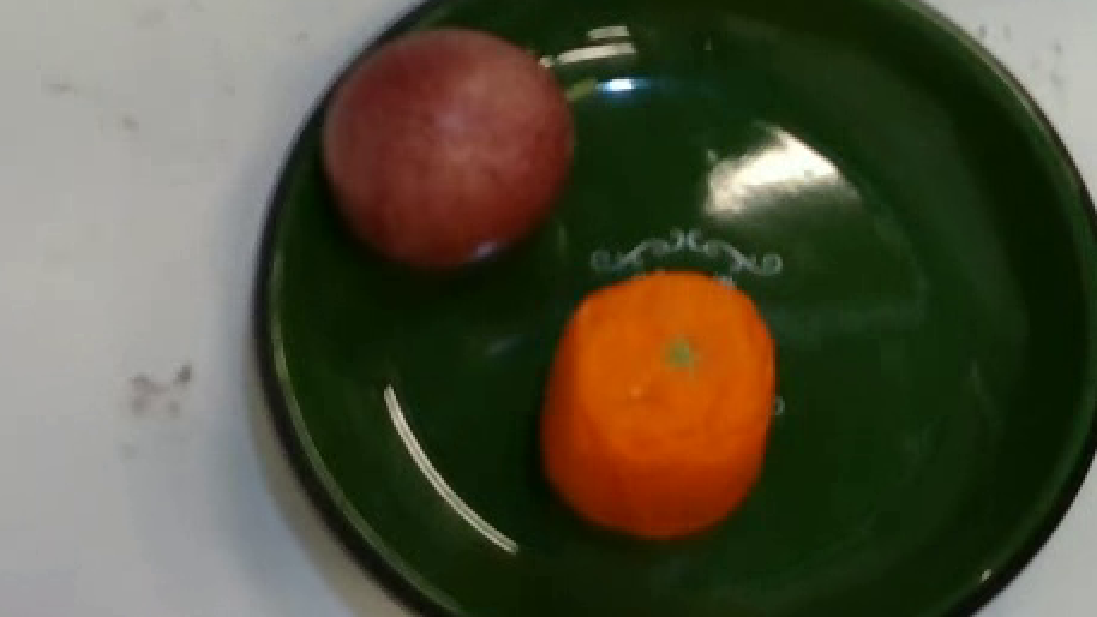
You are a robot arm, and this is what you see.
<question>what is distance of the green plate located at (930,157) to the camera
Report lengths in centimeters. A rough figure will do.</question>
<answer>42 cm</answer>
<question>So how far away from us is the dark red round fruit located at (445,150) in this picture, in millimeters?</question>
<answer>368 mm</answer>
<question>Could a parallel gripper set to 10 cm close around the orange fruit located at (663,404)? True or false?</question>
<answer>true</answer>
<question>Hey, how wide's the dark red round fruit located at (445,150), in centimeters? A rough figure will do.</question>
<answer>7 cm</answer>
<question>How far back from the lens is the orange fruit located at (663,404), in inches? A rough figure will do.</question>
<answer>14 in</answer>
